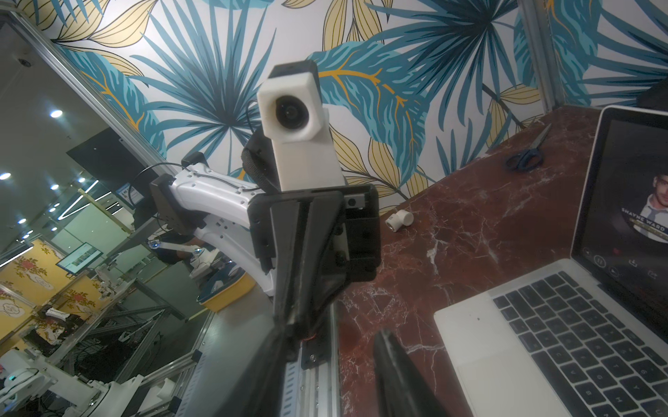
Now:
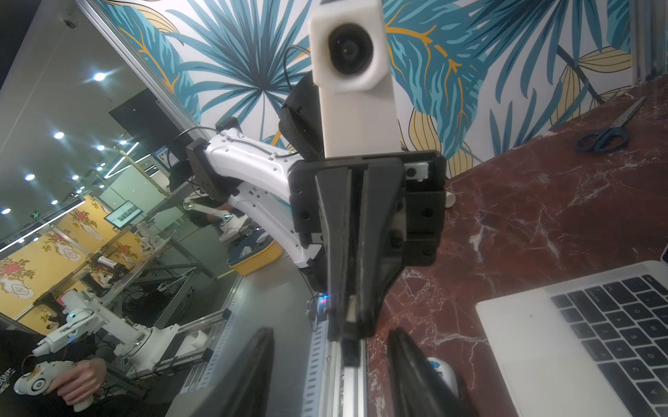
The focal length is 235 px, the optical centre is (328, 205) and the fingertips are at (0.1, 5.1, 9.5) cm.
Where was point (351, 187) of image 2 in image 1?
[298, 216]
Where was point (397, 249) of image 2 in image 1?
[341, 267]
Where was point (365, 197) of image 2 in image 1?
[309, 224]
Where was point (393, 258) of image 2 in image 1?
[338, 275]
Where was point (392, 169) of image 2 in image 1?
[332, 201]
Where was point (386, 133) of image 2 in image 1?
[329, 170]
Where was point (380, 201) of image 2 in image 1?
[321, 227]
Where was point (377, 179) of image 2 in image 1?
[319, 210]
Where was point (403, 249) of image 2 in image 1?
[347, 267]
